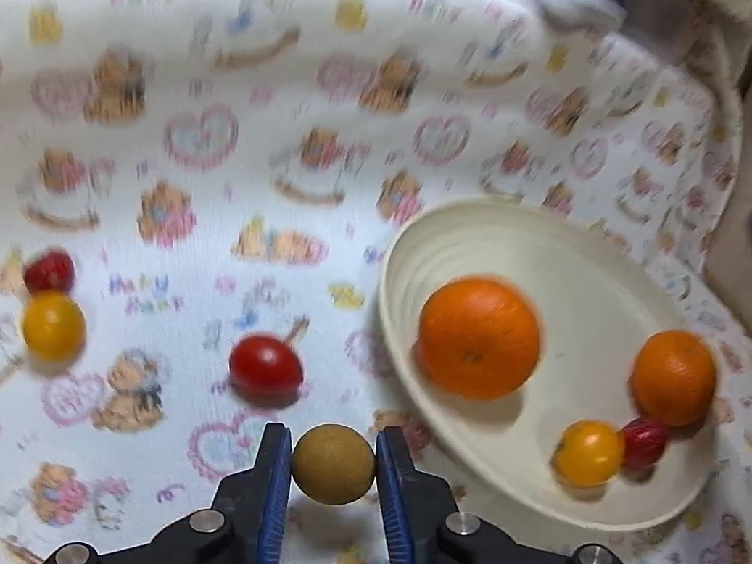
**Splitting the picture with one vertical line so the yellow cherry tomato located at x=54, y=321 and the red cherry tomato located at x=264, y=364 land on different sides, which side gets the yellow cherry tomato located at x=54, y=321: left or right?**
Left.

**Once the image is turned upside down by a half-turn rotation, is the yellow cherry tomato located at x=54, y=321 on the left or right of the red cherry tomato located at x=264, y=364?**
Right.

